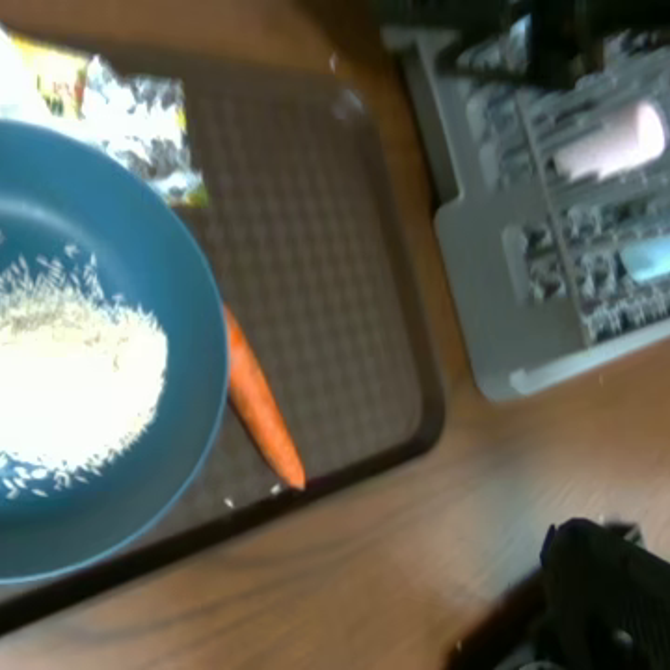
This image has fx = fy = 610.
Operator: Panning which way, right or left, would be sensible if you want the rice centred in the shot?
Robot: Left
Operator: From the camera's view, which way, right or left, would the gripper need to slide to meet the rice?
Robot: Left
